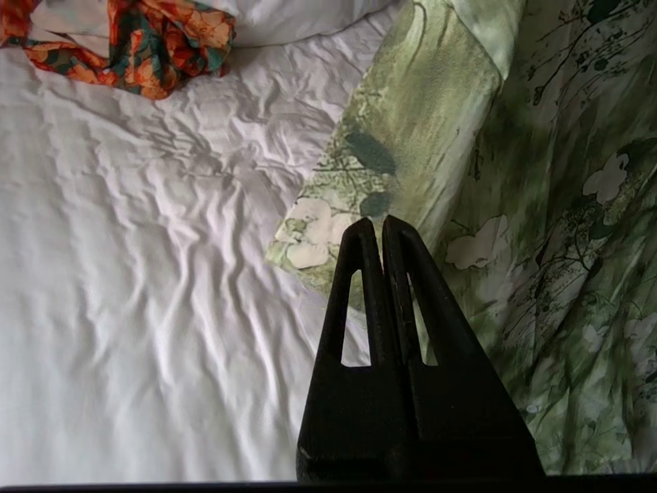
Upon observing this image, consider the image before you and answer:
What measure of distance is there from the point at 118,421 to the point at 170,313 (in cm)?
14.8

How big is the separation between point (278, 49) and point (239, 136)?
0.30 metres

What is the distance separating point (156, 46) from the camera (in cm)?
82.9

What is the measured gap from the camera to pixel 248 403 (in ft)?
1.80

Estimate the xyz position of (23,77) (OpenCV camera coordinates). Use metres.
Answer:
(-0.574, -0.317, 0.841)

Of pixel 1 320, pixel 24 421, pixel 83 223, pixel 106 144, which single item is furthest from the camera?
pixel 106 144

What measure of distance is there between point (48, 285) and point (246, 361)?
0.966ft

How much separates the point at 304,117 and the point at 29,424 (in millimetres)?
662

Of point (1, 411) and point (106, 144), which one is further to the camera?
point (106, 144)

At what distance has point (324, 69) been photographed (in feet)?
3.21

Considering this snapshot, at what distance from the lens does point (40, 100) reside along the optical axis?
813 mm

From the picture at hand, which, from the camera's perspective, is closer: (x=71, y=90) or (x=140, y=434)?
(x=140, y=434)

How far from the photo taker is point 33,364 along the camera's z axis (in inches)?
21.42

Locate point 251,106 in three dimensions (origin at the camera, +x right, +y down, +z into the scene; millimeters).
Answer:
(-153, -277, 883)

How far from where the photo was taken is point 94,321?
1.927 feet

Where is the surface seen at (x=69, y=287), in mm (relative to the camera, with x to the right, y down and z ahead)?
(-357, 57, 612)

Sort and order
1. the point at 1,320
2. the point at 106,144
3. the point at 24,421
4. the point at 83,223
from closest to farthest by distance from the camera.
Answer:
the point at 24,421 → the point at 1,320 → the point at 83,223 → the point at 106,144

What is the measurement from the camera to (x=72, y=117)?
2.623 feet

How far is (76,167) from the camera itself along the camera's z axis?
2.420 ft

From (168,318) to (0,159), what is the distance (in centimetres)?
41.5

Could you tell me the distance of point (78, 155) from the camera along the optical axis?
753mm

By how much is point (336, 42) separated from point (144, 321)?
2.565 ft
